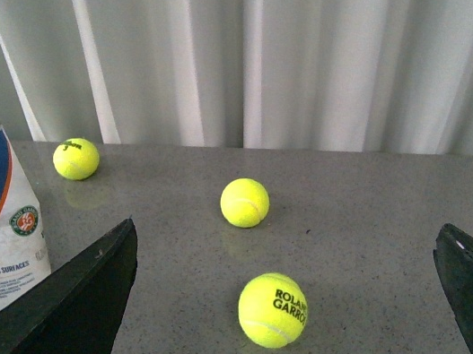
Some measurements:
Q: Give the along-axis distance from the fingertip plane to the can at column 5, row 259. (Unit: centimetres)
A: 15.3
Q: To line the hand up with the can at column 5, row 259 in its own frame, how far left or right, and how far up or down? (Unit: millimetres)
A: left: 232 / down: 177
